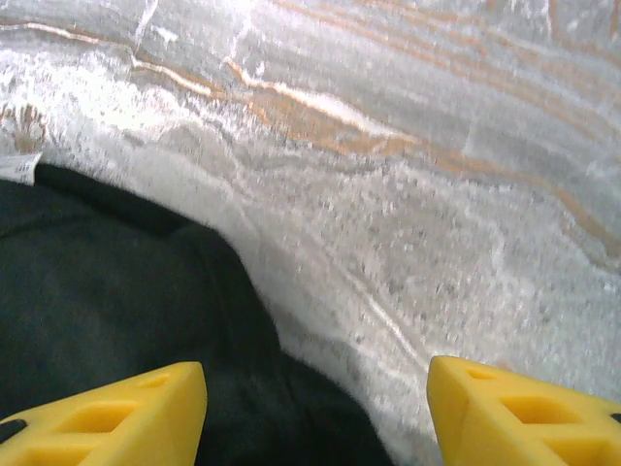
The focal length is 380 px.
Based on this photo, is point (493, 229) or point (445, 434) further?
point (493, 229)

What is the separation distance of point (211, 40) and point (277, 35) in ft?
0.088

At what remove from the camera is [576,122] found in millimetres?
133

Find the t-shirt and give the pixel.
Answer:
(107,291)

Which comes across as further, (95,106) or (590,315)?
(95,106)

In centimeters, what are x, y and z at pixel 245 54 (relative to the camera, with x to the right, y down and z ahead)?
(-2.6, -7.0, 14.7)

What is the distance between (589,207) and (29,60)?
22.6 cm

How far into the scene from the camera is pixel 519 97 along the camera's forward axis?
13.5 cm

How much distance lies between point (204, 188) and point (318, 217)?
0.046 metres

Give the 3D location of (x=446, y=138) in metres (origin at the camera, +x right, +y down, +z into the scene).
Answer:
(0.049, -0.035, 0.138)

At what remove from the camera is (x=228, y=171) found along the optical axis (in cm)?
14.7

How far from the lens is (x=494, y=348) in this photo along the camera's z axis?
13.4cm

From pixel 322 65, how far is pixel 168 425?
0.127 m

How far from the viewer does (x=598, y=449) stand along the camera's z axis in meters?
0.059

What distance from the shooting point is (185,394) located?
0.082 meters

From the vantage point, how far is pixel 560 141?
0.133 meters

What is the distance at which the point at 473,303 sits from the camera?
0.444 ft
